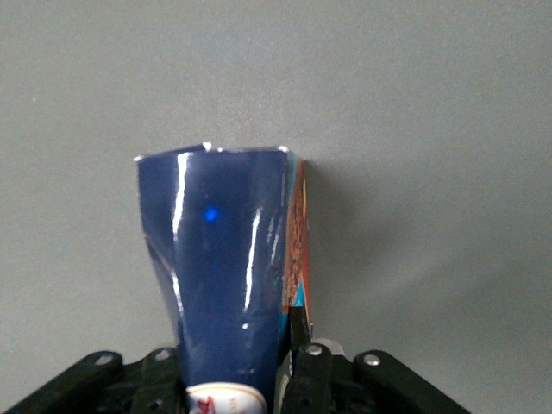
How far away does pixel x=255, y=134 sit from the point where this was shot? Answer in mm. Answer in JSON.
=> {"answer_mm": 269}
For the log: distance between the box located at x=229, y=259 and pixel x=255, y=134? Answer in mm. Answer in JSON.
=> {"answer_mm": 181}
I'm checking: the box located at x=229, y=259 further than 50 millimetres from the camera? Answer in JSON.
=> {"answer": true}
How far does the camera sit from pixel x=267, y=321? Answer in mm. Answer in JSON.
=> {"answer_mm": 108}
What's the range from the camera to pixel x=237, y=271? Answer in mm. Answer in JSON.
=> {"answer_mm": 105}
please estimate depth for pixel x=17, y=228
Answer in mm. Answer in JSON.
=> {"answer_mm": 301}
